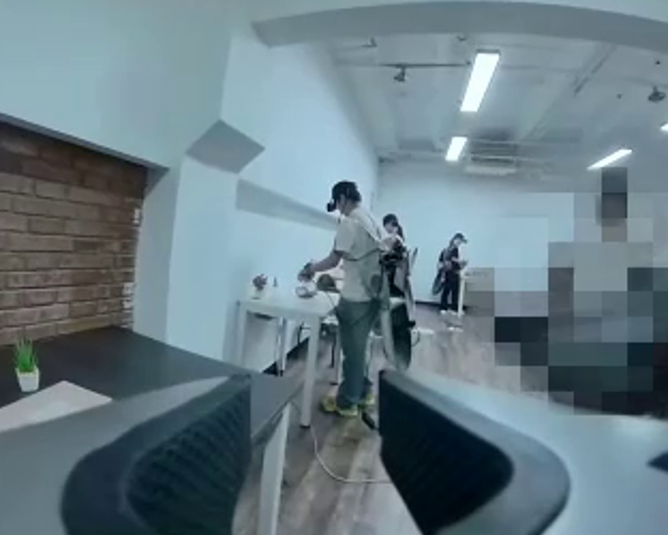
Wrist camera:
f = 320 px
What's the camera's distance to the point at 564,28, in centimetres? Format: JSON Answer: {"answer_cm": 98}
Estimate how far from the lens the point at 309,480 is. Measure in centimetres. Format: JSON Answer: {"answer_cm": 151}
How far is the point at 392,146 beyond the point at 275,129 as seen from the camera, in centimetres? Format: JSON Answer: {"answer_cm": 307}
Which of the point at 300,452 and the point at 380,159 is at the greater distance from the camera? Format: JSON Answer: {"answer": "point at 380,159"}
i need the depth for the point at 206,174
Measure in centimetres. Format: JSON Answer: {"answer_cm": 132}
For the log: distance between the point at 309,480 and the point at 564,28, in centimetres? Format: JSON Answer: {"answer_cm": 236}
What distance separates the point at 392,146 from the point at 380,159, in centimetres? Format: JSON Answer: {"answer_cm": 48}
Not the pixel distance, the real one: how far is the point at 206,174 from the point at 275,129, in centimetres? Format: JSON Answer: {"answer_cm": 90}
